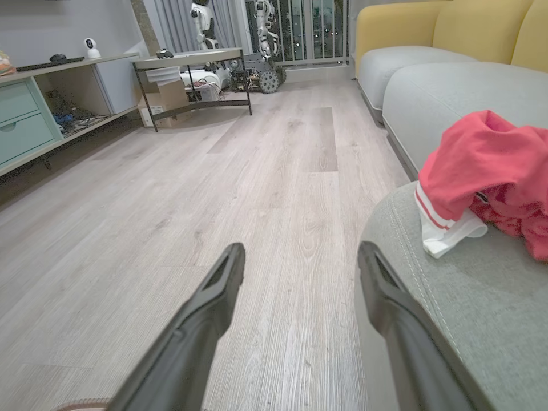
**Question:** Guess how far point (x=138, y=153) is from the lens. Report lengths in m. Roughly is fine. Leave out the unit.
**Answer:** 1.9

**Question:** Looking at this photo, what's the depth of point (x=348, y=359)? Report lengths in m. Roughly is fine. Leave out the unit.
**Answer:** 0.6

**Question:** How far into the scene is point (x=361, y=47), counting from the camera? Report lengths in m. Roughly is fine. Leave out the unit.
**Answer:** 2.6

**Question:** the camera and point (x=346, y=91) less than 2 m apart?
**Answer:** no

**Question:** At what distance from the camera does point (x=138, y=99) appear? Report lengths in m. Roughly is fine. Leave out the unit.
**Answer:** 2.3

